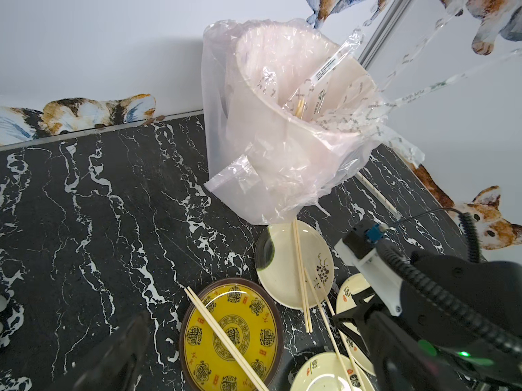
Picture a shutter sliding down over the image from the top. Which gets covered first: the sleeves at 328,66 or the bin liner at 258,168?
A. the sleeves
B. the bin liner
A
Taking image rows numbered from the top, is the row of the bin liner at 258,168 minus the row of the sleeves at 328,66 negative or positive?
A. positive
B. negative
A
